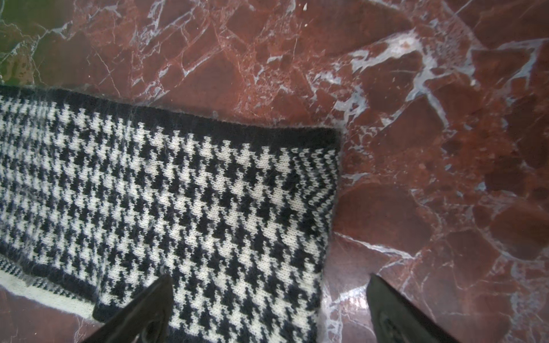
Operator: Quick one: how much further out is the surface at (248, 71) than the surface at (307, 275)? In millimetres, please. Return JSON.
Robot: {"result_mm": 37}
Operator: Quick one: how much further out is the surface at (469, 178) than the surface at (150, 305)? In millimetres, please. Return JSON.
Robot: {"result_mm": 64}
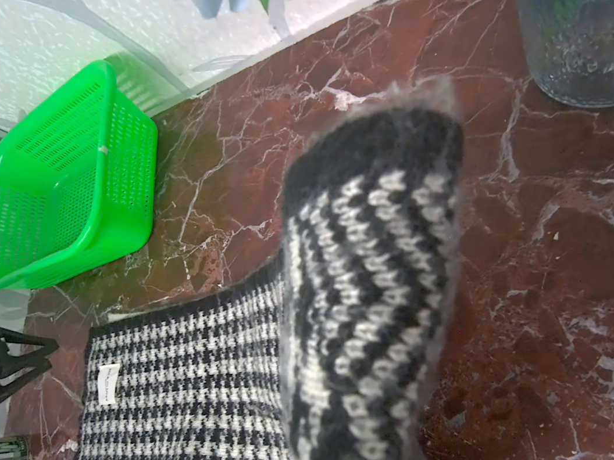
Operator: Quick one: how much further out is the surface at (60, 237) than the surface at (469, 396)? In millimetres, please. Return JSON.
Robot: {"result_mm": 460}
